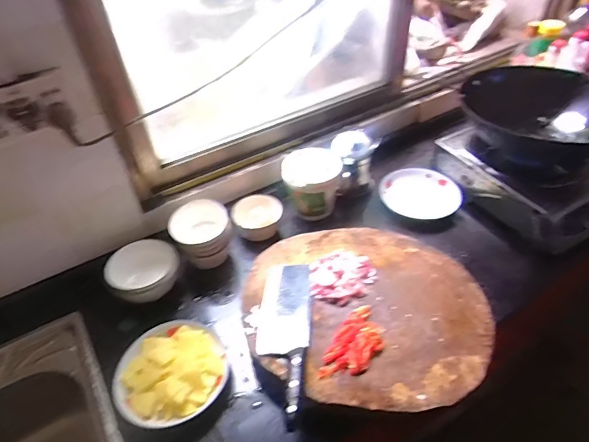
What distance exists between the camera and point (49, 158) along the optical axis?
2.331 ft

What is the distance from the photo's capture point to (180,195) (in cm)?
90.8

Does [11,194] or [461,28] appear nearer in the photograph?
[11,194]

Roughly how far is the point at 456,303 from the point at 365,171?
397 millimetres

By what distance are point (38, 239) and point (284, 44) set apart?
80.7 centimetres

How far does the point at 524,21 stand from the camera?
57.97 inches

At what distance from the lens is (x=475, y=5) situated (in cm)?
128.5

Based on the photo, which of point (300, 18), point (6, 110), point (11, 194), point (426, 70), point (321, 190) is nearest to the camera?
point (6, 110)

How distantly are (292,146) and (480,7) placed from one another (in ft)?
2.648

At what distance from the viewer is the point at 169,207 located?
0.874 m

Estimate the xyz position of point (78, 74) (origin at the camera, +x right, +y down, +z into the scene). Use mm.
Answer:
(-337, -228, 651)

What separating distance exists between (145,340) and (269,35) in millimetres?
874

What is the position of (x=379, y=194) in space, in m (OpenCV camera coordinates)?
(0.206, -0.063, 1.003)

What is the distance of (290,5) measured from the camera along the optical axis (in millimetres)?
1210

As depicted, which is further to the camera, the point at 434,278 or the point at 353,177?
the point at 353,177

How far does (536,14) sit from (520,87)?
515 millimetres

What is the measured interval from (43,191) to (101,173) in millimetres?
100

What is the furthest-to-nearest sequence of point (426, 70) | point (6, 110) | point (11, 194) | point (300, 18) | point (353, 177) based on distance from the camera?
point (426, 70) → point (300, 18) → point (353, 177) → point (11, 194) → point (6, 110)

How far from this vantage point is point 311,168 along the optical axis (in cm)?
93.7

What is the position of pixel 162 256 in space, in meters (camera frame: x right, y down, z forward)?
(-0.255, 0.069, 0.811)

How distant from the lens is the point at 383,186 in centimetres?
103.0

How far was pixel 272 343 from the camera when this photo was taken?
27.18 inches

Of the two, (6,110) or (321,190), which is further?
(321,190)
